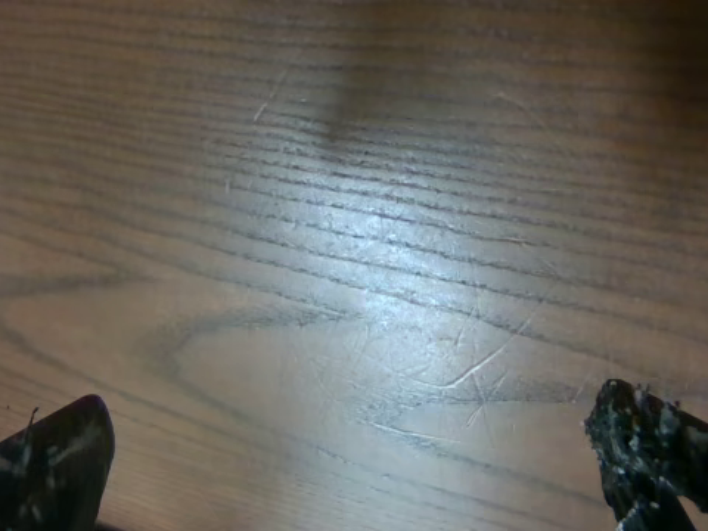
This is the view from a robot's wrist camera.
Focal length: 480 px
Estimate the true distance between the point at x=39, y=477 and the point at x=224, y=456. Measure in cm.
About 16.5 cm apart.
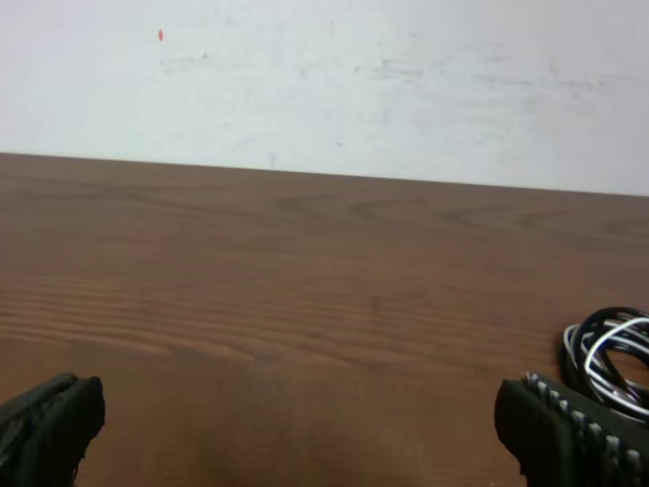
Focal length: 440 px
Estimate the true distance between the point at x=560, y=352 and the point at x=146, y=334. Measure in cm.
About 32.0 cm apart.
